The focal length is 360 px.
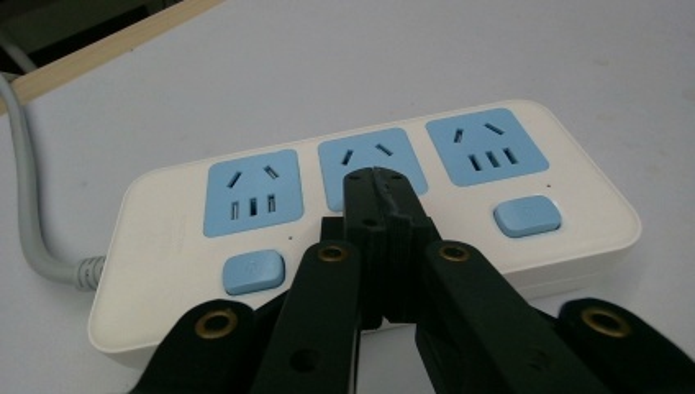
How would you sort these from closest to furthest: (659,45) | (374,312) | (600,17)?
(374,312), (659,45), (600,17)

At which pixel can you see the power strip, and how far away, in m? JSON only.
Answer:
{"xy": [166, 238], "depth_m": 0.119}

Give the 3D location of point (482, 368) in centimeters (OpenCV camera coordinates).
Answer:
(2.0, 2.5, 5.2)

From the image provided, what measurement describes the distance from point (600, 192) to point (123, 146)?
222 mm

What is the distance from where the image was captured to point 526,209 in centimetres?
10.8

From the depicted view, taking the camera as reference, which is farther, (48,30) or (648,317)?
(48,30)

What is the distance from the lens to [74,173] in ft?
0.611

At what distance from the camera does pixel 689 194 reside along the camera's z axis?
13.8cm

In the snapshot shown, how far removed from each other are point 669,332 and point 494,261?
0.062m

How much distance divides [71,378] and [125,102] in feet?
0.537

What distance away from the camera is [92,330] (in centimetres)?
10.2

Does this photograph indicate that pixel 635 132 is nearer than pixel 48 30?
Yes

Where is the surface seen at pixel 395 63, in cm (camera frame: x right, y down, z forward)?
(2.9, -8.1, 21.5)

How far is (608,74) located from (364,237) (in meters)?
0.188

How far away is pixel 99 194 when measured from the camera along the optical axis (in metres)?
0.175

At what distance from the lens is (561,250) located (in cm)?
10.2

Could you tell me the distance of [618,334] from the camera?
0.183 ft

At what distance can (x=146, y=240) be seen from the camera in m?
0.119
